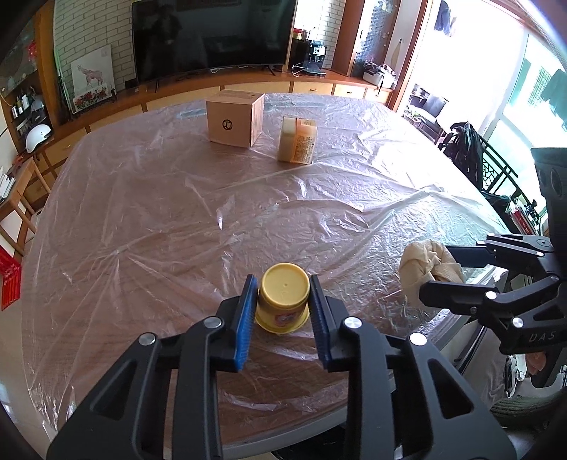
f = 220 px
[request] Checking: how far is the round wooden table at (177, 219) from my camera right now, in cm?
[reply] About 17.0 cm
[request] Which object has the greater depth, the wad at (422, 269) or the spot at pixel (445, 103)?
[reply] The spot at pixel (445, 103)
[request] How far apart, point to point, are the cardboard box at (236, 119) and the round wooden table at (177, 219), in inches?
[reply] About 5.0 in
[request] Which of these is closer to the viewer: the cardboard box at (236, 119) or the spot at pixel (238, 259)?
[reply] The spot at pixel (238, 259)
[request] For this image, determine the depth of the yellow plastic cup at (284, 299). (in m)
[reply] About 0.098 m
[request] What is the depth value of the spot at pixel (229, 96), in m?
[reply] About 0.208 m
